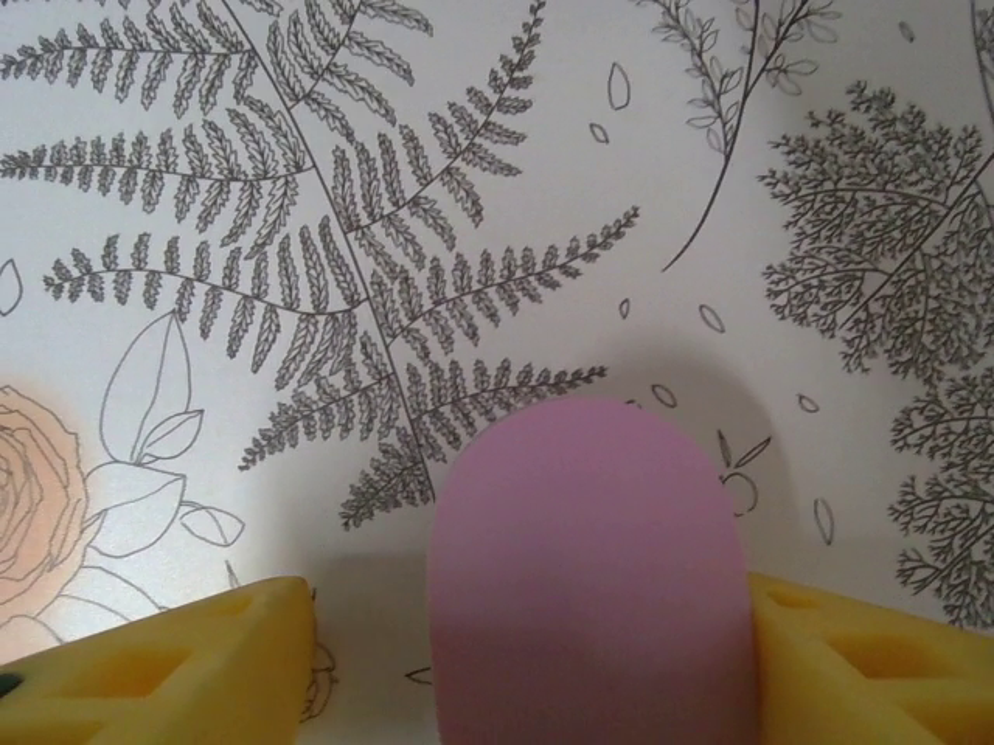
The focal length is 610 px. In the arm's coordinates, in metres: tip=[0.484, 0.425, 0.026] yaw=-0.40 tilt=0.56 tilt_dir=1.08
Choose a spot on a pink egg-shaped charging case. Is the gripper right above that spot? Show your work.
Pink egg-shaped charging case: pixel (589, 573)
Going straight down, the gripper lands at: (509, 602)
Gap right in the picture ≈ 0.009 m
Gap up in the picture ≈ 0.008 m
Picture right, in the arm's axes = (cos(yaw), sin(yaw)) = (cos(-0.40), sin(-0.40)) = (0.921, -0.389)
Picture up, in the arm's axes = (-sin(yaw), cos(yaw)) = (0.389, 0.921)
Move = gap right × picture right + gap up × picture up = 0.009 × (0.921, -0.389) + 0.008 × (0.389, 0.921) = (0.011, 0.004) m
New position = tip + move = (0.484, 0.425) + (0.011, 0.004) = (0.495, 0.429) m
Distance to move = √(0.011² + 0.004²) = 0.012 m
Lined up (within 0.02 m)? 0.012 < 0.02, so yes
